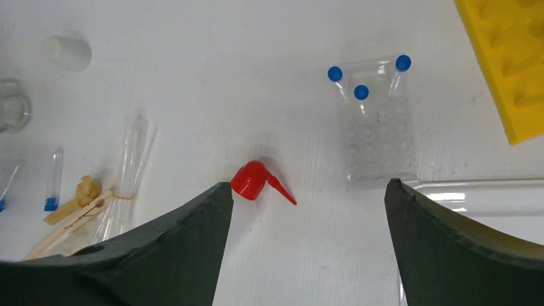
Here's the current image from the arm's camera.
Q: How far is the yellow rack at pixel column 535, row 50 laterally from where the fingertips are?
A. right 8.7 inches B. left 8.7 inches
A: A
Q: Would lining up on the small white cap mean heading right?
A. Yes B. No
A: B
Q: how far forward must the claw go to be level with the small white cap
A. 10.5 inches B. 21.5 inches
A: A
